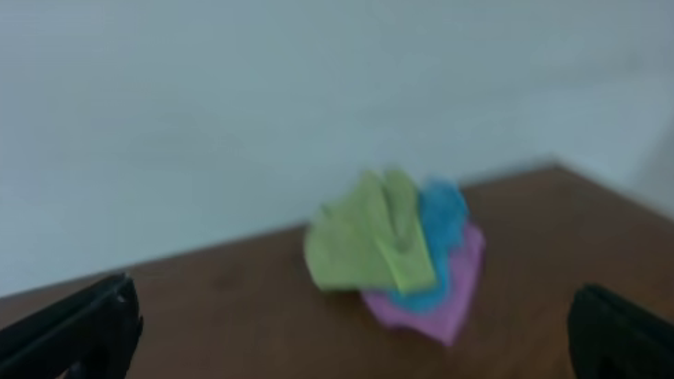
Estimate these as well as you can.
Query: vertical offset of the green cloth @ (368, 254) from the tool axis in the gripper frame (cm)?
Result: You'd move 21 cm down.
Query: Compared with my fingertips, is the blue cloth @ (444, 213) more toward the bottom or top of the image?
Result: The blue cloth @ (444, 213) is nearer the top of the image than the fingertips.
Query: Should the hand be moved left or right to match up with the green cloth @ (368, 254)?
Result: Right for the green cloth @ (368, 254).
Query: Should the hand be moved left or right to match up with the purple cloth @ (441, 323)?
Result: Right for the purple cloth @ (441, 323).
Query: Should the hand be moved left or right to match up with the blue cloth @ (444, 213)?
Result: Right for the blue cloth @ (444, 213).
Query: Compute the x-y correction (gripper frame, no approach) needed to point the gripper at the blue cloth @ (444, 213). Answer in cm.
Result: Go 10 cm right and 20 cm down.
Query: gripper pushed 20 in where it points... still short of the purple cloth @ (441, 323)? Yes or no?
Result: No.
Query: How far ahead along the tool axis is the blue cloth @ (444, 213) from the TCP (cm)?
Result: Still 36 cm.
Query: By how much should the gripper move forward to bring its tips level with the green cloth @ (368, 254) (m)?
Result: The green cloth @ (368, 254): 0.29 m.
